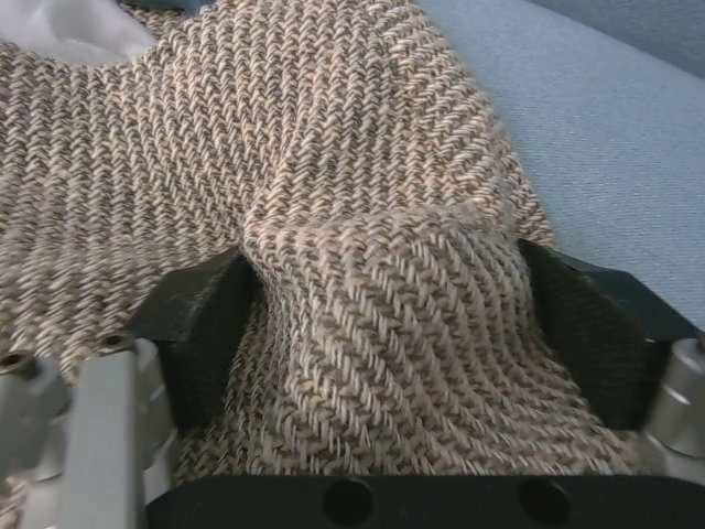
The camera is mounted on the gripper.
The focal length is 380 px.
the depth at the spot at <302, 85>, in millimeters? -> Roughly 148 mm from the viewpoint.
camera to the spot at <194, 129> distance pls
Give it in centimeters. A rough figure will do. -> The depth is 16 cm.
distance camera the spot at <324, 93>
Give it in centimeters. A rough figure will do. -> 15 cm, roughly.
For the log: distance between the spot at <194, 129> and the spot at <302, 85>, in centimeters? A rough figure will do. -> I'd say 5 cm.
